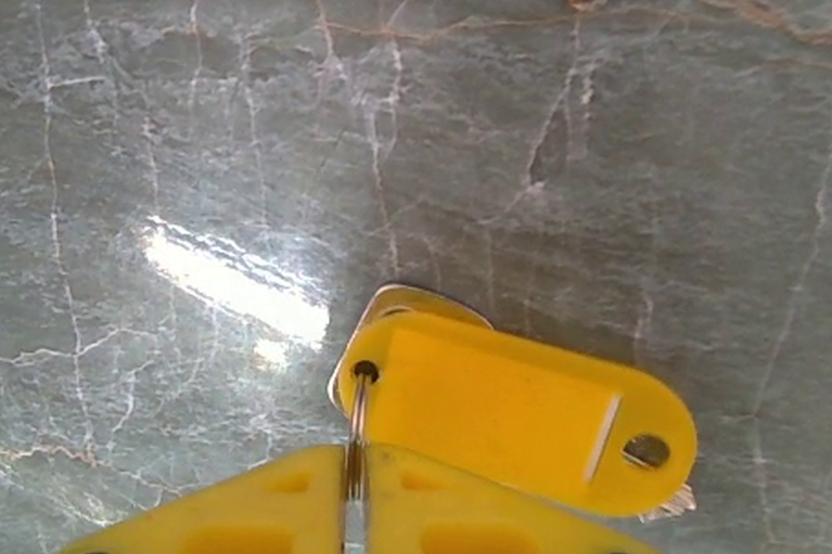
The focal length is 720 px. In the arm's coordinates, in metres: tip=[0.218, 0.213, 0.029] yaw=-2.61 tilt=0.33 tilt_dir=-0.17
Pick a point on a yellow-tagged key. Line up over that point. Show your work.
Yellow-tagged key: at (512, 406)
Spot straight below the gripper: (370, 447)
Gap right in the picture ~ 0.019 m
Gap up in the picture ~ 0.009 m
Picture right, in the arm's axes = (cos(yaw), sin(yaw)) = (cos(-2.61), sin(-2.61)) = (-0.862, -0.507)
Picture up, in the arm's axes = (-sin(yaw), cos(yaw)) = (0.507, -0.862)
Move = gap right * picture right + gap up * picture up = 0.019 * (-0.862, -0.507) + 0.009 * (0.507, -0.862) = (-0.012, -0.017) m
Target = tip + move = (0.218, 0.213) + (-0.012, -0.017) = (0.206, 0.196) m
Length of the move = sqrt((-0.012)**2 + (-0.017)**2) = 0.021 m
Lined up before moving (within 0.02 m)? 0.021 >= 0.02, so no
